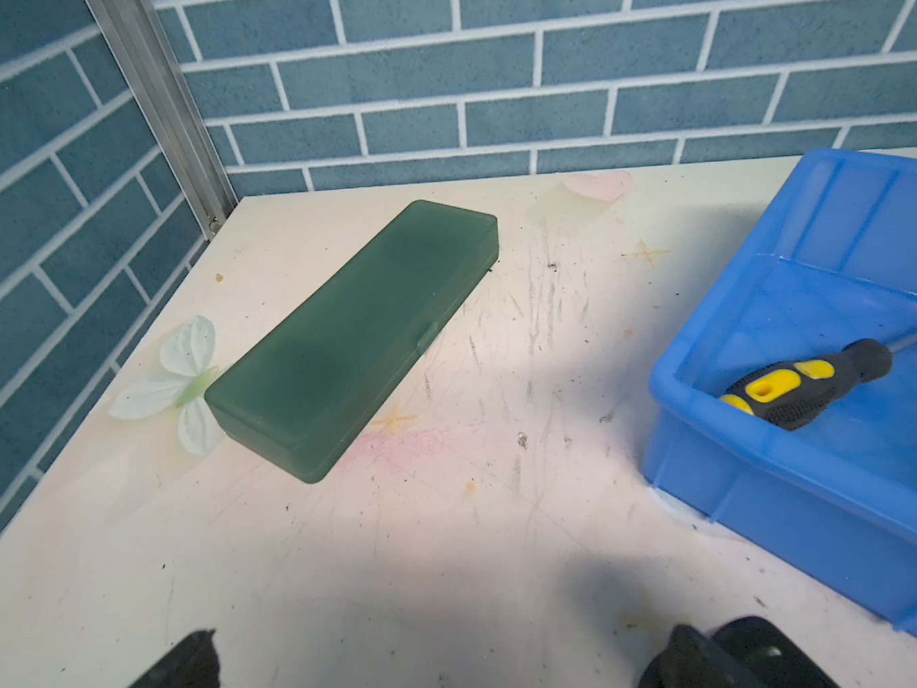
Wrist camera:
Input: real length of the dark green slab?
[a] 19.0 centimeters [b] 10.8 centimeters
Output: [a] 19.0 centimeters
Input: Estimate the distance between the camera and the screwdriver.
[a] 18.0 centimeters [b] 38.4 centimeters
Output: [a] 18.0 centimeters
